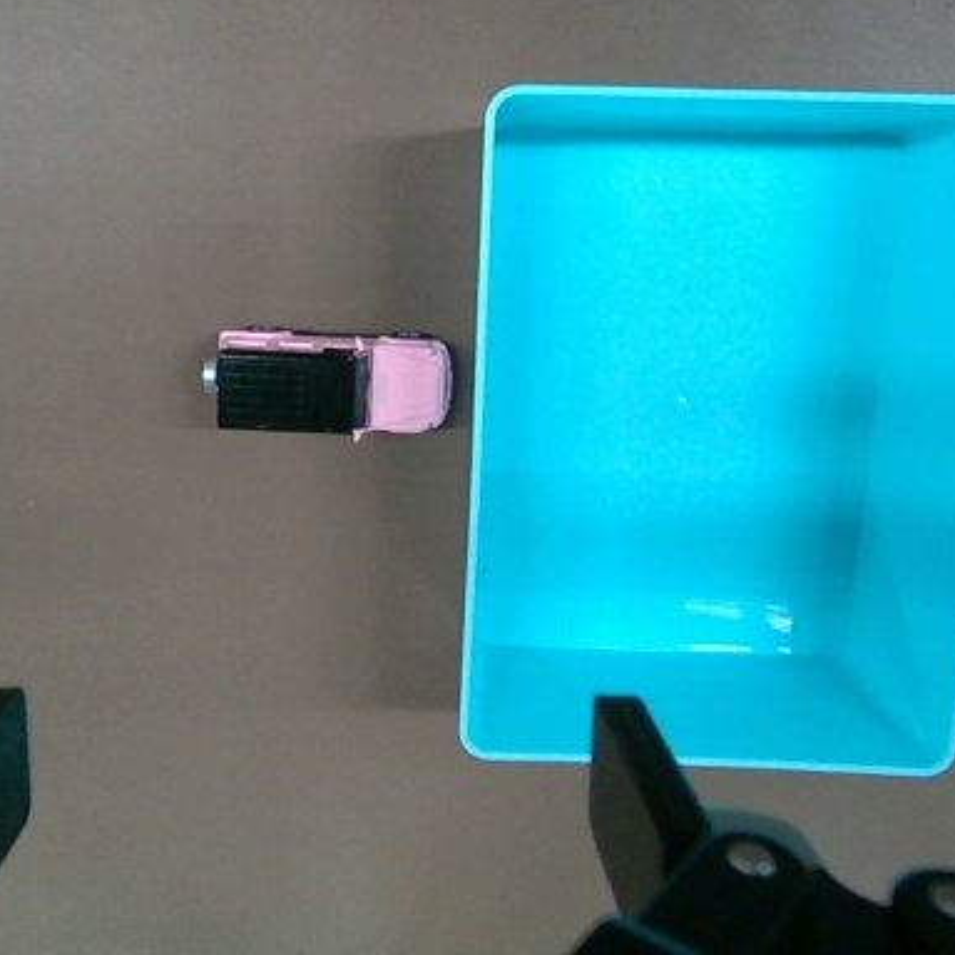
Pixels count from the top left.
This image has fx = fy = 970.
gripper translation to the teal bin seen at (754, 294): right by 201 mm, up by 56 mm, forward by 326 mm
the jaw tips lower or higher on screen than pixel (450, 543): lower
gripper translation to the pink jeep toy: left by 34 mm, up by 14 mm, forward by 314 mm
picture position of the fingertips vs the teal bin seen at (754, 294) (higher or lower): lower
